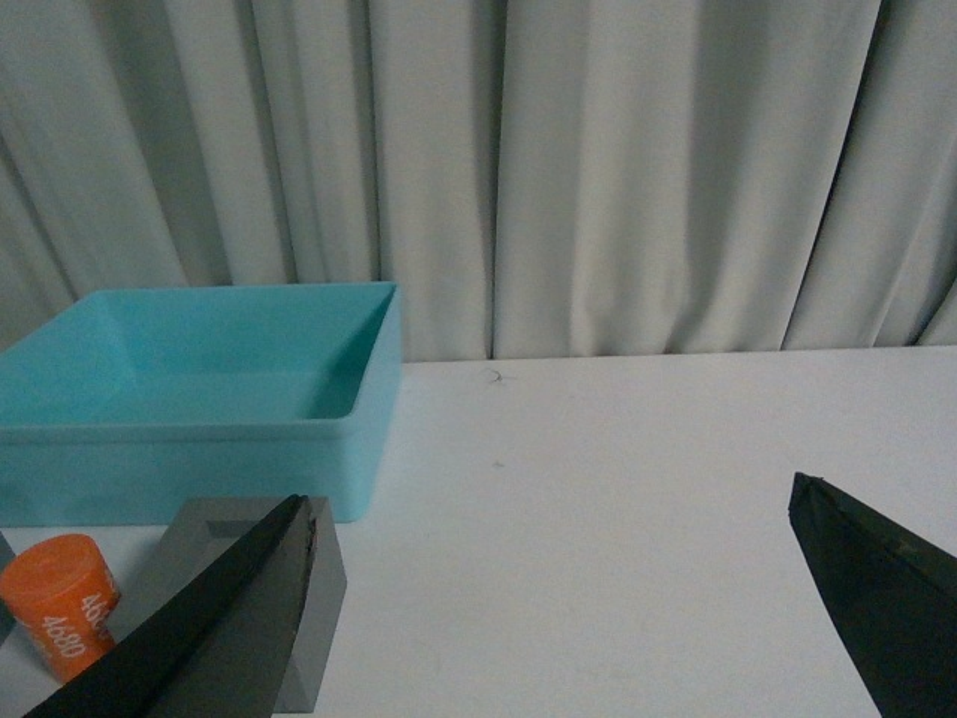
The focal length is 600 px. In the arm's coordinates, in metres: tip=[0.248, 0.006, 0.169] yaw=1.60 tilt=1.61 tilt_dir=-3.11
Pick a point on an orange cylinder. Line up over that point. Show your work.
Orange cylinder: at (57, 587)
Going straight down, the gripper lands: below the image
Offset right in the image ≈ -0.243 m
Offset up in the image ≈ 0.147 m
Image right, in the arm's axes = (cos(yaw), sin(yaw)) = (cos(1.60), sin(1.60)) = (-0.029, 1.000)
Image up, in the arm's axes = (-sin(yaw), cos(yaw)) = (-1.000, -0.029)
Move = offset right × image right + offset up × image up = -0.243 × (-0.029, 1.000) + 0.147 × (-1.000, -0.029) = (-0.140, -0.247) m
Goal = tip + move = (0.248, 0.006) + (-0.140, -0.247) = (0.108, -0.241) m
Distance to move = √((-0.140)² + (-0.247)²) = 0.284 m
Already lined up (within 0.02 m)? 0.284 ≥ 0.02, so no
